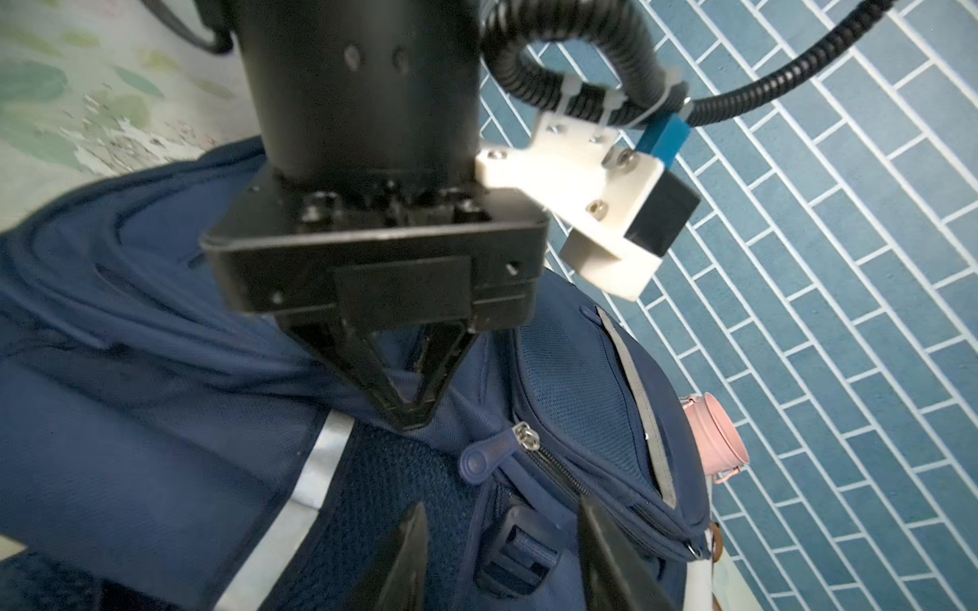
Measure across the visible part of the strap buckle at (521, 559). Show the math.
Real span ≈ 3.2 cm
Edges: (486, 532), (545, 578)
Span in pixels = √((545 - 486)² + (578 - 532)²) = 75 px
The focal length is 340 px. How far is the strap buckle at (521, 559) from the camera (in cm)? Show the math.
Depth = focal length · real span / span in pixels = 340 · 3.2 / 75 = 14.5 cm
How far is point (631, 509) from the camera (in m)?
0.185
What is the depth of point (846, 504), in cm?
49.0
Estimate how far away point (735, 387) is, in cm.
54.5
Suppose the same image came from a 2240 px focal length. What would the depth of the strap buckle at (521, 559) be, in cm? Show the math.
Depth = focal length · real span / span in pixels = 2240 · 3.2 / 75 = 95.6 cm
